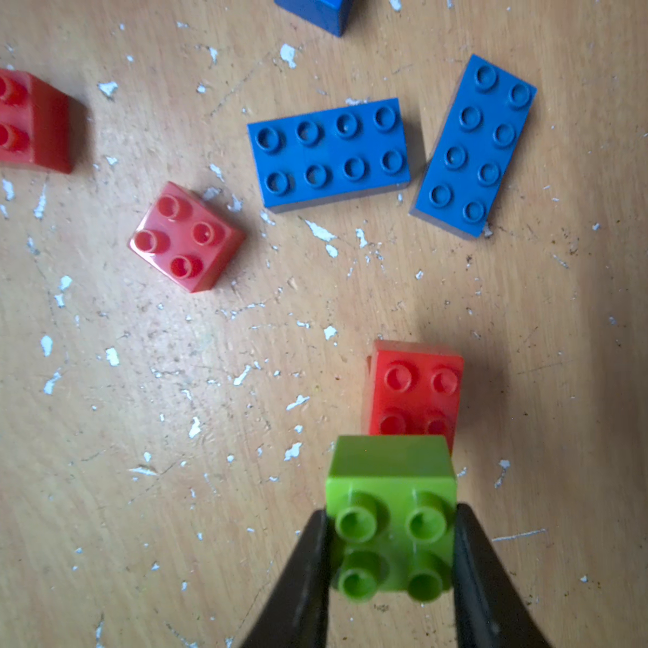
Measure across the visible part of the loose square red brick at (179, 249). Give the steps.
Real size ≈ 3.1 cm
Edges: (163, 273), (209, 208)
Size in pixels = √((209 - 163)² + (273 - 208)²) = 80 px
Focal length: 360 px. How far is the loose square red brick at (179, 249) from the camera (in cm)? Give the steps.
Distance = focal length × real size / size in pixels = 360 × 3.1 / 80 = 13.9 cm
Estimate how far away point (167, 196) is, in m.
0.145
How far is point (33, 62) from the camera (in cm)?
15.5
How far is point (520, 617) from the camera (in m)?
0.062
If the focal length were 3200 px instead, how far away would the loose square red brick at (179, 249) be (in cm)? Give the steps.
Distance = focal length × real size / size in pixels = 3200 × 3.1 / 80 = 124.0 cm
